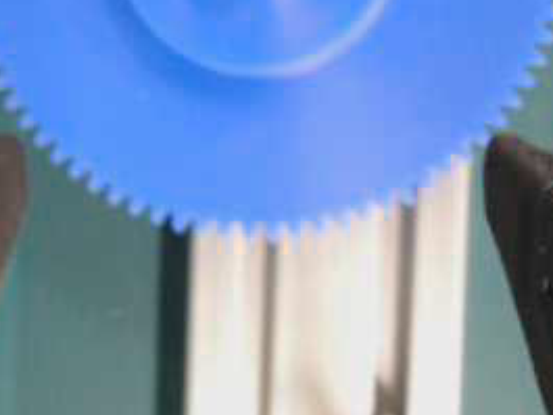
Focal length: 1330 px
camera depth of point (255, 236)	300 millimetres
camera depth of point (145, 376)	331 millimetres
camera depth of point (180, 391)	330 millimetres
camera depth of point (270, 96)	272 millimetres
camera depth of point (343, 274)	301 millimetres
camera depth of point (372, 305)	302 millimetres
